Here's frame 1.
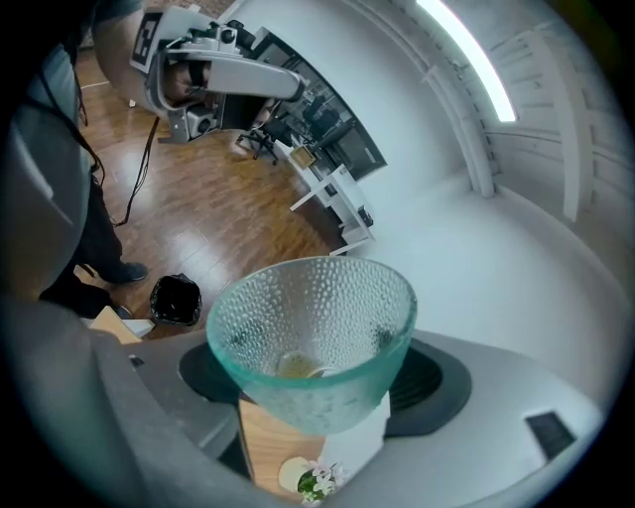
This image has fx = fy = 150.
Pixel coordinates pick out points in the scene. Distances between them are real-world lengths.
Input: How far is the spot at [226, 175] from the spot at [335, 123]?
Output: 6.9 ft
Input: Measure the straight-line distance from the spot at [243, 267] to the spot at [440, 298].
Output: 5.6 ft
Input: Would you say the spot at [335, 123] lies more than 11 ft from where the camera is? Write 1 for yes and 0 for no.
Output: 0
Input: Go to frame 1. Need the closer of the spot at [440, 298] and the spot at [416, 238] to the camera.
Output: the spot at [440, 298]
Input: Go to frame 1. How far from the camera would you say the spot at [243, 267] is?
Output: 4.3 ft
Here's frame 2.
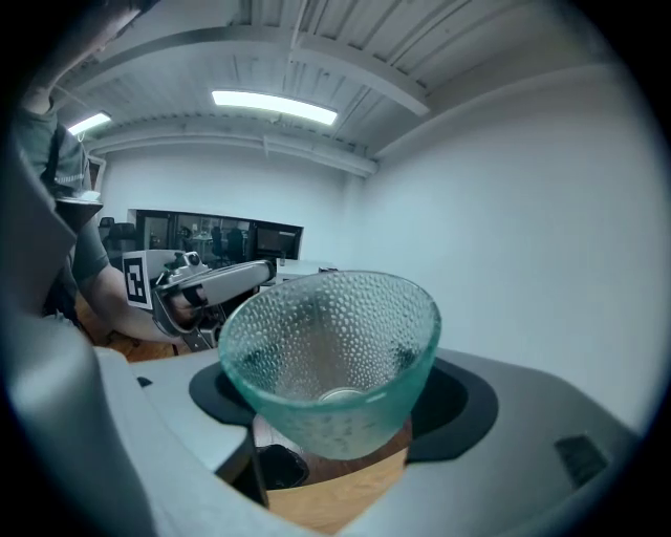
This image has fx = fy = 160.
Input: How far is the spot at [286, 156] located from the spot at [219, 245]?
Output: 6.5 ft
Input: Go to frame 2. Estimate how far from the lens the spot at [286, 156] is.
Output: 7.8 ft
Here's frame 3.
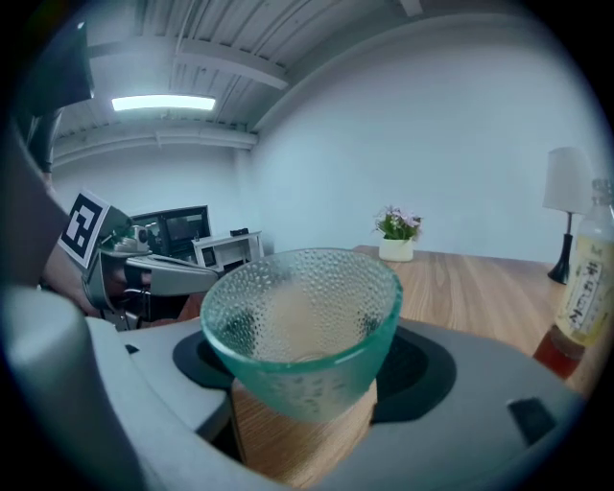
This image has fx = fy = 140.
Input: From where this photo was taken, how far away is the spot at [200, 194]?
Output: 7.5 ft
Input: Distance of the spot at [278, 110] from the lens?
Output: 5.4 ft
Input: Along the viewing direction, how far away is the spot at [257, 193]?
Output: 8.1 ft
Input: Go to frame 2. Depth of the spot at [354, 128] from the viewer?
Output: 6.4 ft
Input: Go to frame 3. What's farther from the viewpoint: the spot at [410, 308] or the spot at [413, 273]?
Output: the spot at [413, 273]
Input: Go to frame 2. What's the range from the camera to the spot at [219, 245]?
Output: 8.3 ft
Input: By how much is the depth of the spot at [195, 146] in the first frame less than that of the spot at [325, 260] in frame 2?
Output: 5.5 ft
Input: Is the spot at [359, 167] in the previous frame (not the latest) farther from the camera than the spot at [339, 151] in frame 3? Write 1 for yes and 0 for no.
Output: 1
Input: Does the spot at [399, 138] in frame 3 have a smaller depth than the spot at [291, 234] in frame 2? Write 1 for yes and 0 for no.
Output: 1
